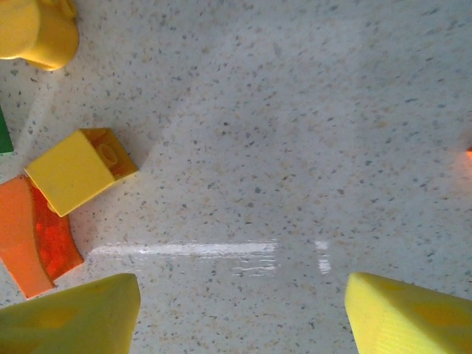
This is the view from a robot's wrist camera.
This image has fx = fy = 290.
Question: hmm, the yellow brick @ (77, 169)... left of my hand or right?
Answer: left

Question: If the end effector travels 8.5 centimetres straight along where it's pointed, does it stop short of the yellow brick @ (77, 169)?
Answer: no

